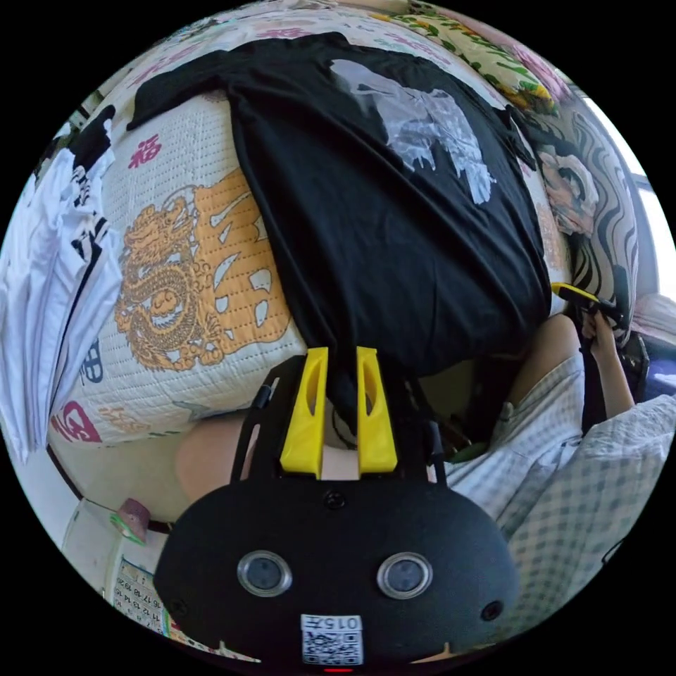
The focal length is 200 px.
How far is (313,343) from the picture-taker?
180 mm

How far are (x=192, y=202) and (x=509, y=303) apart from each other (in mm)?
434

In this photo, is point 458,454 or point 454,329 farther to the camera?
point 458,454

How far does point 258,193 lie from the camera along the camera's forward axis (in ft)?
0.46

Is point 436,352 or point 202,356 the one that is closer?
point 202,356

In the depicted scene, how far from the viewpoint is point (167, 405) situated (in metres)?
0.15

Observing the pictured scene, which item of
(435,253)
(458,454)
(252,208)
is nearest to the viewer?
(252,208)

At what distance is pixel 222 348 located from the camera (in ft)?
0.52

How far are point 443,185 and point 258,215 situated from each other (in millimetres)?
226

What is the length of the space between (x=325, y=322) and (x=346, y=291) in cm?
3.5

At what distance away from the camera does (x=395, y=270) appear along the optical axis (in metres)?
0.19

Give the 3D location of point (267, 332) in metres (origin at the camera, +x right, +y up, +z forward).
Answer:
(-0.065, 0.011, 0.169)

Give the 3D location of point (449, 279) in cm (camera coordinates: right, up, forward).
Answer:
(13.1, 7.8, 20.7)

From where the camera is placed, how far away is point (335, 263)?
17.0 cm

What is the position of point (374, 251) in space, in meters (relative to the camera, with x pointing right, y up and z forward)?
(0.034, 0.092, 0.180)

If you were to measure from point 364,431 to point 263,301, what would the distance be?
139mm

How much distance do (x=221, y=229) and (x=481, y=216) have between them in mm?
326

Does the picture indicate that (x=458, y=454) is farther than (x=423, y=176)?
Yes

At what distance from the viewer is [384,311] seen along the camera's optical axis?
0.20 metres

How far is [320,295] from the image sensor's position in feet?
0.57

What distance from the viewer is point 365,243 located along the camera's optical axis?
0.18 metres

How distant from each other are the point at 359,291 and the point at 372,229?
0.217ft

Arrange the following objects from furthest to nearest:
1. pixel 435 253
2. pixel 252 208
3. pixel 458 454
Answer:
pixel 458 454 → pixel 435 253 → pixel 252 208
